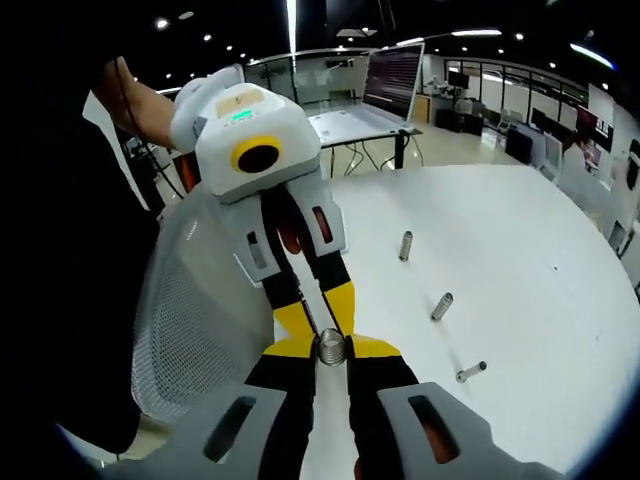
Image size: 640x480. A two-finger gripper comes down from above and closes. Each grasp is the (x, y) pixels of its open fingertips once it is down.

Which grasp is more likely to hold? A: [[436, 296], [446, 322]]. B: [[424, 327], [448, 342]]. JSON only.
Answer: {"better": "A", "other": "misses"}

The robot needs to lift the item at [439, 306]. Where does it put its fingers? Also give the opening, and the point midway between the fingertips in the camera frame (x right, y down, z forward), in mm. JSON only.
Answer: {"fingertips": [[430, 301], [452, 315]], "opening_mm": 37, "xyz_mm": [150, 85, 243]}

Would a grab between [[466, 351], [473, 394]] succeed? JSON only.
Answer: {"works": true}

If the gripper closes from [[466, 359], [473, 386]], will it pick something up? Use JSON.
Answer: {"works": true}

